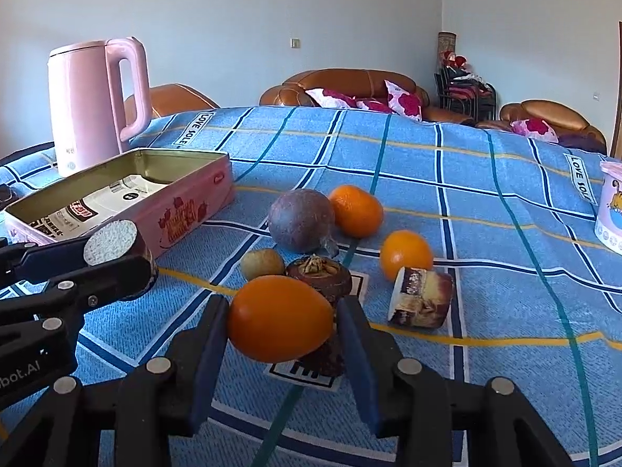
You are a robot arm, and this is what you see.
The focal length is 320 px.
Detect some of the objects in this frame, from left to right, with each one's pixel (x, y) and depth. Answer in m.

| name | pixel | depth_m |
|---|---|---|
| pink electric kettle | [89, 127] | 0.424 |
| brown leather sofa | [166, 99] | 1.257 |
| pink rectangular tin box | [167, 194] | 0.241 |
| brown leather sofa | [352, 83] | 2.755 |

